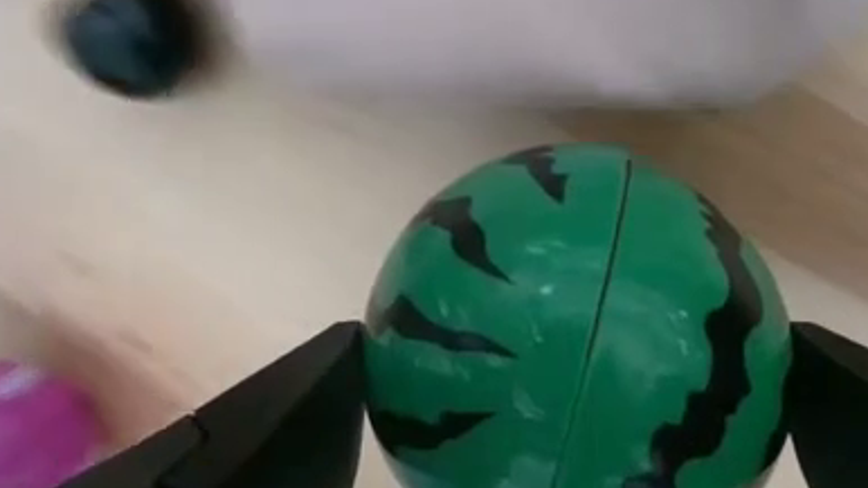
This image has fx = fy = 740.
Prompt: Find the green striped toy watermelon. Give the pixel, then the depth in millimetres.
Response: (x=579, y=358), 86 millimeters

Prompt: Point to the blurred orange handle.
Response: not in view

